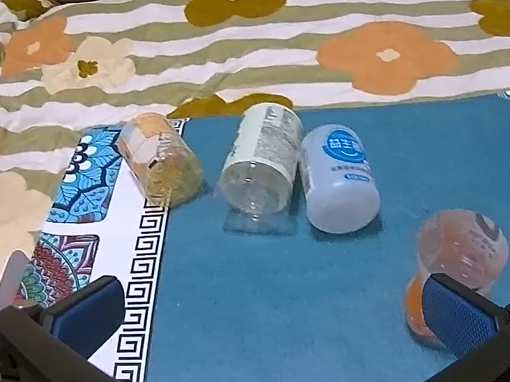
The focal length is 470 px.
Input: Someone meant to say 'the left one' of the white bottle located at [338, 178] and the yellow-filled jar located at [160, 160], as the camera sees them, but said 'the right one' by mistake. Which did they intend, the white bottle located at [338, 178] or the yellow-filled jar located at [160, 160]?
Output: The yellow-filled jar.
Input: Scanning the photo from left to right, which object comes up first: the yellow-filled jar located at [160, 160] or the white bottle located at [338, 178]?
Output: The yellow-filled jar.
